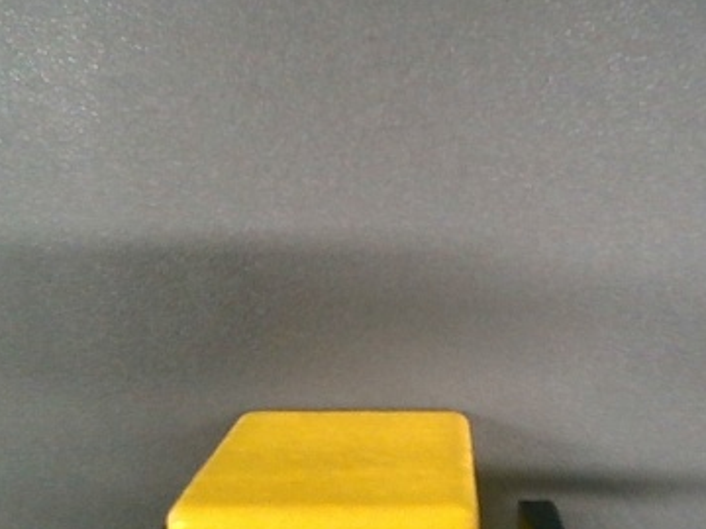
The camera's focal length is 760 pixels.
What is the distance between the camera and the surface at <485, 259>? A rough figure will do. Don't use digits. sixteen centimetres
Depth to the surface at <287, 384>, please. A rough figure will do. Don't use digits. sixteen centimetres
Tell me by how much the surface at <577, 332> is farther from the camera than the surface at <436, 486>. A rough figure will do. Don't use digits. four centimetres
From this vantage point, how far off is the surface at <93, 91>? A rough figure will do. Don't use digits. sixteen centimetres
